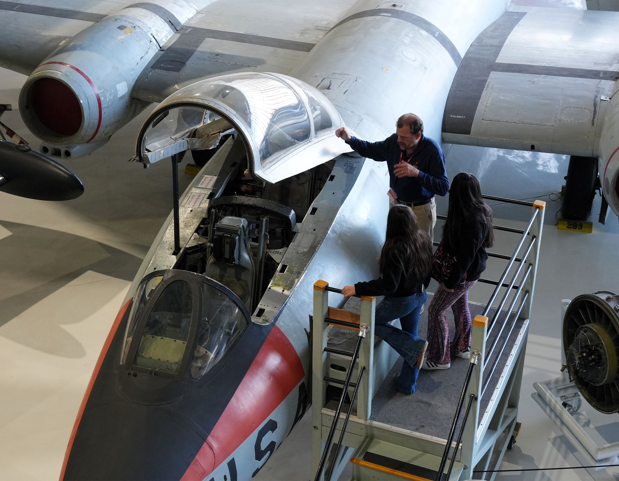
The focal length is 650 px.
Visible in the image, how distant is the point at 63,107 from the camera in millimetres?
8477

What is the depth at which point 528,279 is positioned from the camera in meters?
5.72

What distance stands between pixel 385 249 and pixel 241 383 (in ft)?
4.20

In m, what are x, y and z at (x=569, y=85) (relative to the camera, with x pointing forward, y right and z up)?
(8.31, 3.31, 1.97)

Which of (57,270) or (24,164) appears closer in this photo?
(24,164)

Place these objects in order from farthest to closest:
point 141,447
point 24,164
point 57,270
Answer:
point 57,270 > point 24,164 > point 141,447

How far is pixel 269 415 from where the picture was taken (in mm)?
4414

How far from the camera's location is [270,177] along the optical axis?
468cm

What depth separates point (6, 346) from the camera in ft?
24.7

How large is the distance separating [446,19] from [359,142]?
4.16 meters

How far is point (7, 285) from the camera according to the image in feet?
28.3

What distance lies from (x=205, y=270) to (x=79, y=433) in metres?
1.86

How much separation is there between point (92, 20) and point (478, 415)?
861cm

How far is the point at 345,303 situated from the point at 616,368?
236 centimetres

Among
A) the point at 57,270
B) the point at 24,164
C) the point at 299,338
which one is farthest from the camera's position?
the point at 57,270

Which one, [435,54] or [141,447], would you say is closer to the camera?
[141,447]

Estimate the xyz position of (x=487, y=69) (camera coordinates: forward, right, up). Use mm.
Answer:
(8727, 2376, 2290)

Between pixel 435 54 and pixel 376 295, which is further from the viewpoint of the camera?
pixel 435 54

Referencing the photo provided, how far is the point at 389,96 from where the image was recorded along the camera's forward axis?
703 cm

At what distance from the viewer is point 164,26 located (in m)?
9.94

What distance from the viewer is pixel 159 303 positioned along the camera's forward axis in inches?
171

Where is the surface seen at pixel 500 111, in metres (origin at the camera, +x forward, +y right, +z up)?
(8.20, 2.40, 1.62)

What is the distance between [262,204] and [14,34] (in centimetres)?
656
